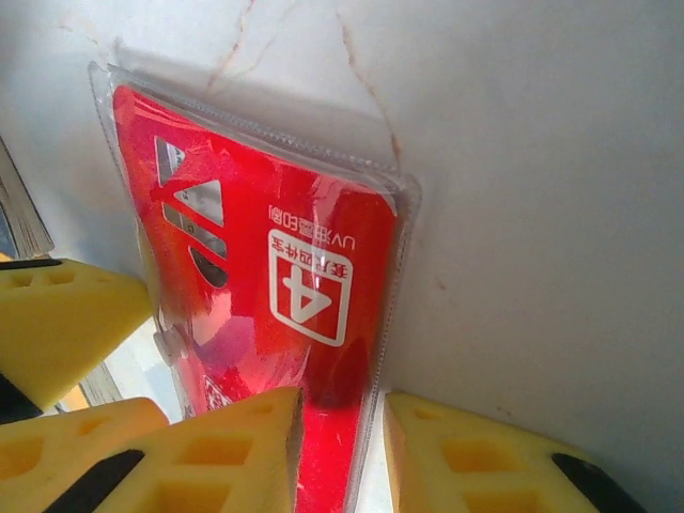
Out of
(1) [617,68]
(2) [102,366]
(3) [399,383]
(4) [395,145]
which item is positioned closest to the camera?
(1) [617,68]

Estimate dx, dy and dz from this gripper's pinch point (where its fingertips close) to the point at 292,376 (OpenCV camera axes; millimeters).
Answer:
(-12, -6, 3)

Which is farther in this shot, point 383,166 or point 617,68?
point 383,166

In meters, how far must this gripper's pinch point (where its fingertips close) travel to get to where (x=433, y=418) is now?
0.02

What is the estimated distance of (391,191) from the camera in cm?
6.4

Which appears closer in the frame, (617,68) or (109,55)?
(617,68)

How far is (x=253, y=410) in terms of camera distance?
0.256 ft

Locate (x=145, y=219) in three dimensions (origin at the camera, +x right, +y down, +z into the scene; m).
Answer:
(-0.052, -0.010, 0.113)

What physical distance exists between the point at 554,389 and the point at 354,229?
3.9cm

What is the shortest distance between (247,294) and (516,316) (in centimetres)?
5.7

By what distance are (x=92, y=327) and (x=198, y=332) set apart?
5.9 cm

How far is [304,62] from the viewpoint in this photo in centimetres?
6.6

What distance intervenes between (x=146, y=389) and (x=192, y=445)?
0.578ft

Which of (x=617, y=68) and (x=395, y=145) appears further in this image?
(x=395, y=145)

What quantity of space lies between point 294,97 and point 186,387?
11.5 cm

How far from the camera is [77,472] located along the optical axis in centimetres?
8.4

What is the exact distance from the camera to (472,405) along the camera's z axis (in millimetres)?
74

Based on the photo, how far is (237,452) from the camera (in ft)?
0.23

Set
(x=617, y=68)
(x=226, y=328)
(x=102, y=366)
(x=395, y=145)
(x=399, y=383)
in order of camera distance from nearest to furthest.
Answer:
(x=617, y=68) → (x=395, y=145) → (x=399, y=383) → (x=226, y=328) → (x=102, y=366)

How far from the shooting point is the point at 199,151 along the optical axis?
0.08 m

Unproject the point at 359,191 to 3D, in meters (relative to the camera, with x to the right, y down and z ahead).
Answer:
(0.003, -0.010, 0.065)

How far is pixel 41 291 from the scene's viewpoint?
0.14 metres

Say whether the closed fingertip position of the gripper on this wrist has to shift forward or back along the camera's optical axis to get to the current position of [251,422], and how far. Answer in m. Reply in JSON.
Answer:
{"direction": "back", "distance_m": 0.021}

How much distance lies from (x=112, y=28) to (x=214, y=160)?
0.05m

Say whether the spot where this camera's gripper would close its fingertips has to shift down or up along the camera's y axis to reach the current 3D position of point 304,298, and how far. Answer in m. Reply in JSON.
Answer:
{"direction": "up", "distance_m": 0.025}

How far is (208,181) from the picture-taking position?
85 millimetres

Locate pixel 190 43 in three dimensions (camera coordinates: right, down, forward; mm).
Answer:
(-29, -41, 81)
